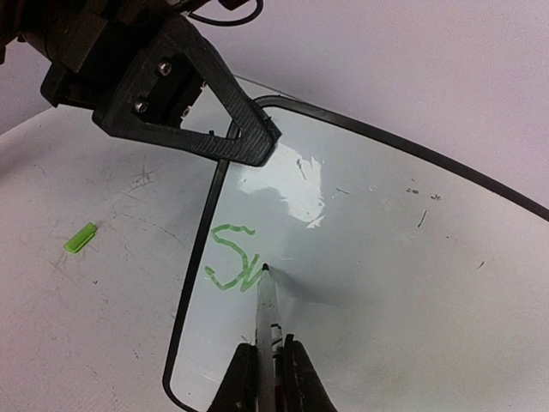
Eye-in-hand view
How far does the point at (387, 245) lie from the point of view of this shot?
129 millimeters
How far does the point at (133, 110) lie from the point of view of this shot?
124 millimeters
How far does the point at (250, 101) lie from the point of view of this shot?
128 millimeters
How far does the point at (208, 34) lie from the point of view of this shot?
644 millimeters
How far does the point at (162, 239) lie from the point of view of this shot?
301 millimeters
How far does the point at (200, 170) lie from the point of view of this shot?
387 millimeters
